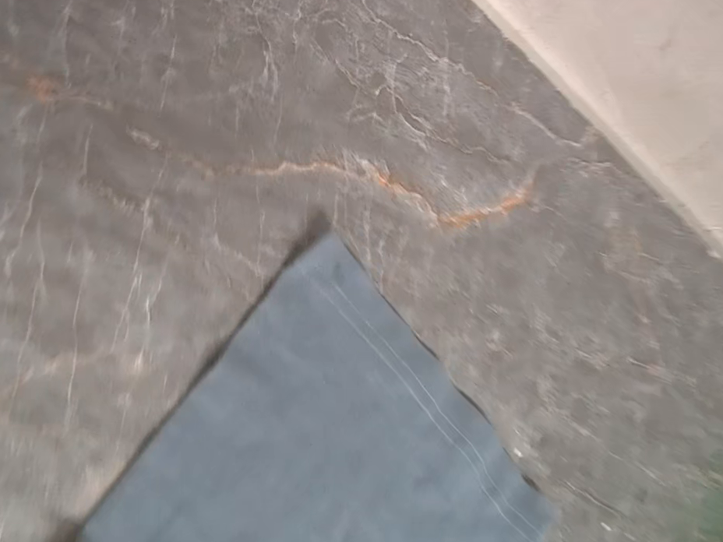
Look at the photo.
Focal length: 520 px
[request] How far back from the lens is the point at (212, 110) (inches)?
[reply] 8.7
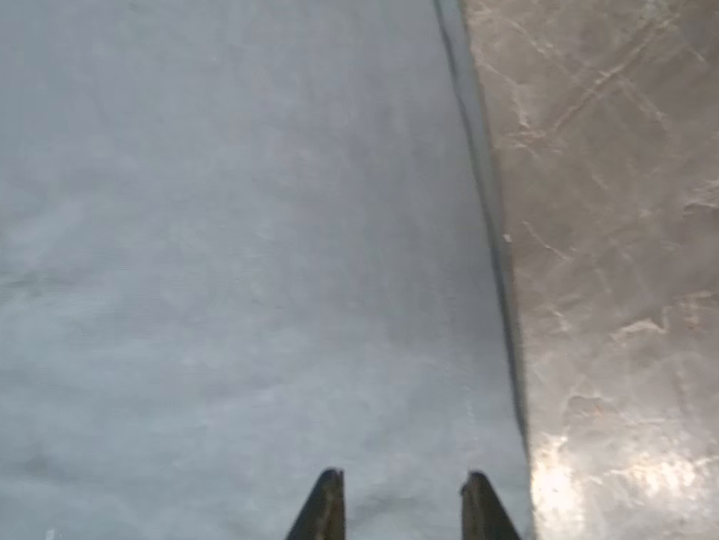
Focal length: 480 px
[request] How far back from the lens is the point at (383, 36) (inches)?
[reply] 6.2
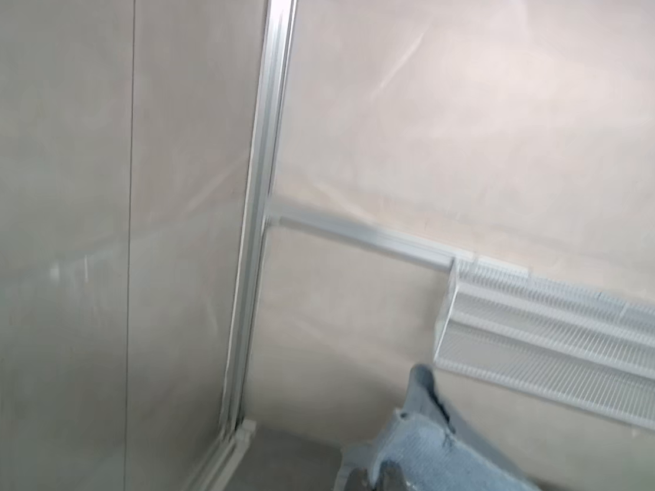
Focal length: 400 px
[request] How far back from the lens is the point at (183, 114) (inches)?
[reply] 19.1
